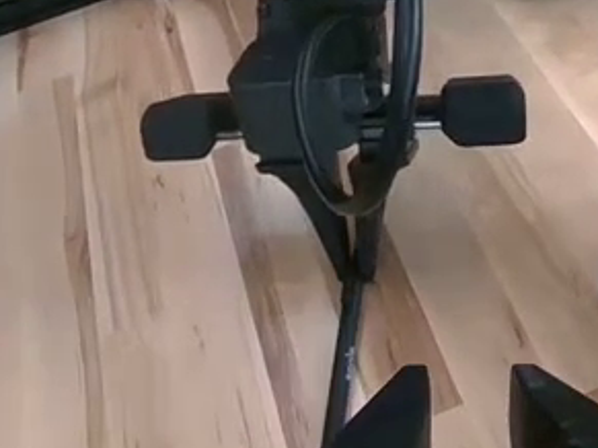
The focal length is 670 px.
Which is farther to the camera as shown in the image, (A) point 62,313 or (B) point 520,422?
(A) point 62,313

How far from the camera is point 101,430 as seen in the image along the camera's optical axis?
35.6cm

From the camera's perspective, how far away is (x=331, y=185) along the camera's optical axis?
0.28m

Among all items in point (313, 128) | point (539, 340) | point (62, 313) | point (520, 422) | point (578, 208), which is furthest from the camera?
point (62, 313)

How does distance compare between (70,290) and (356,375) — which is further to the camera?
(70,290)

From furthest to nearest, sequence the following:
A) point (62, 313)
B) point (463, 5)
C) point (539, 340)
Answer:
1. point (463, 5)
2. point (62, 313)
3. point (539, 340)

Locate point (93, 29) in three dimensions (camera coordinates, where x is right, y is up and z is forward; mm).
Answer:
(-159, 153, 578)

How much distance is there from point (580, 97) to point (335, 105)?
0.21 m

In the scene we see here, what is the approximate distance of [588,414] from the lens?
79 millimetres

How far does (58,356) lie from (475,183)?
0.832ft

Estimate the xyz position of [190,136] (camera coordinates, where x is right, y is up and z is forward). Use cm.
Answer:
(-4.8, 4.0, 32.6)

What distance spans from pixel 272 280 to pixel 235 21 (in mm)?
244

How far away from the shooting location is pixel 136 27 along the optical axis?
0.56 m

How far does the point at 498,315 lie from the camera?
0.33 metres

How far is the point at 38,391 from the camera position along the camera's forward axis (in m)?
0.38

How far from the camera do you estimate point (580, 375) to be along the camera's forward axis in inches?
11.71

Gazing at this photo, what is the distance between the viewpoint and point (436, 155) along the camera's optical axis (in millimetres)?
403

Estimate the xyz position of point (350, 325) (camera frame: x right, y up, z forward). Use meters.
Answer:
(0.027, -0.053, 0.347)

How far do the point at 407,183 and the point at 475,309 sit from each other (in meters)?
0.10

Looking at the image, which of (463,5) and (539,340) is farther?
(463,5)

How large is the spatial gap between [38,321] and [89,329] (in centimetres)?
3.5

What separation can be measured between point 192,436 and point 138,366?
5.5 centimetres

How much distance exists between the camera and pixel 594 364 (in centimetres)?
29.8
